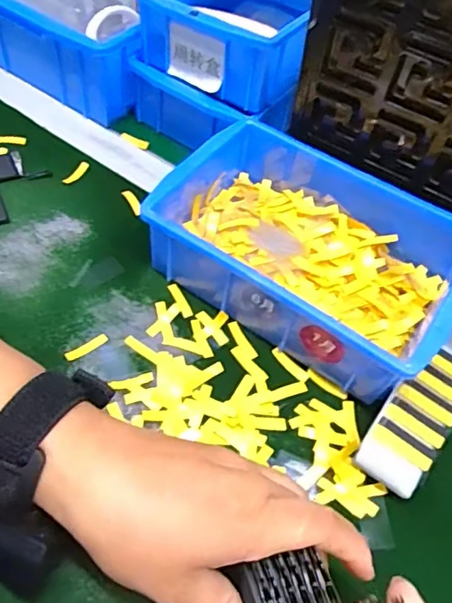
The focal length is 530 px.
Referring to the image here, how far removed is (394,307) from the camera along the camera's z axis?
37.2 centimetres

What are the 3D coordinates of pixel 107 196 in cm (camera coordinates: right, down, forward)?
(-9.9, -8.8, 43.0)

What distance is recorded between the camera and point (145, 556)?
0.659 feet

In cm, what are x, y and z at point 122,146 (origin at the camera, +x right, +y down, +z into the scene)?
(-9.4, -14.0, 46.7)

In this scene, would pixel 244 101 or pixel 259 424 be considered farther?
pixel 244 101

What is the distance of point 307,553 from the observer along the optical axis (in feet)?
0.720

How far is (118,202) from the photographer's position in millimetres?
429

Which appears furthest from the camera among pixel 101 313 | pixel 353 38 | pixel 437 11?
pixel 101 313

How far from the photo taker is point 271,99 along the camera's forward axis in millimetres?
413

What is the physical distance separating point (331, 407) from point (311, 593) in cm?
14.0

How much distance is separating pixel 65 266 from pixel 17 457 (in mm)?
202

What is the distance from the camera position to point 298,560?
8.61 inches

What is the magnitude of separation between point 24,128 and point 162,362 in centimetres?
26.9

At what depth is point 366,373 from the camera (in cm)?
34.2

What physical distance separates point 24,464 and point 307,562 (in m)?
0.120

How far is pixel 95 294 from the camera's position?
0.368 meters

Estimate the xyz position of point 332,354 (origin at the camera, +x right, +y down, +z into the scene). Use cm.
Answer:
(6.3, 3.2, 32.3)

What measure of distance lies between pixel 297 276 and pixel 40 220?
20.3 cm

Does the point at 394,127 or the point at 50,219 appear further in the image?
the point at 50,219

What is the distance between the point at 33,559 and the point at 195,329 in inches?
6.94

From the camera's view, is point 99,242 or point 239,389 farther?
point 99,242

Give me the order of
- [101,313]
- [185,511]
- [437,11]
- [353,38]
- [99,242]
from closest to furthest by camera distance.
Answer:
[185,511]
[437,11]
[353,38]
[101,313]
[99,242]

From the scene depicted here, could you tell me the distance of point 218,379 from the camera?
1.122 feet
